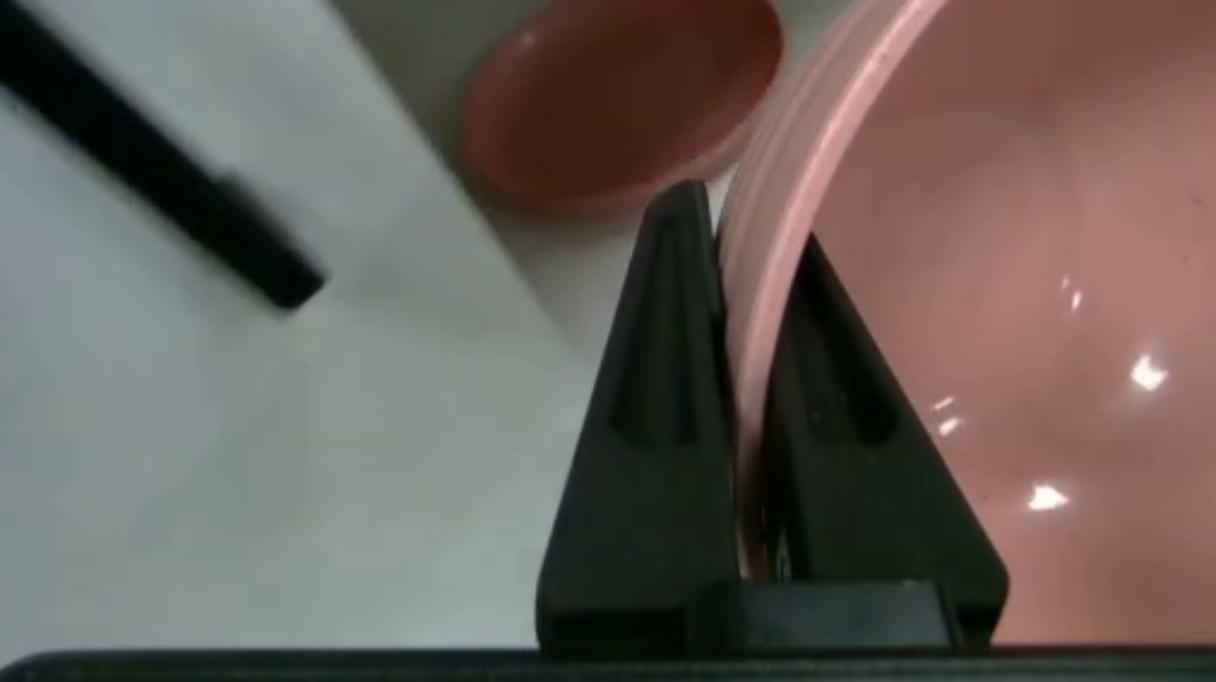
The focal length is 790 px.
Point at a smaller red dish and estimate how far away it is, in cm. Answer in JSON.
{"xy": [618, 90], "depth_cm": 40.8}
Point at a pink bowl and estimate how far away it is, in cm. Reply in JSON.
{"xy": [1094, 145], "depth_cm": 16.9}
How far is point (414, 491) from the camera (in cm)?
21.2
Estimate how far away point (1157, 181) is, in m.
0.17
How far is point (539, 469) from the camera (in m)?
0.25
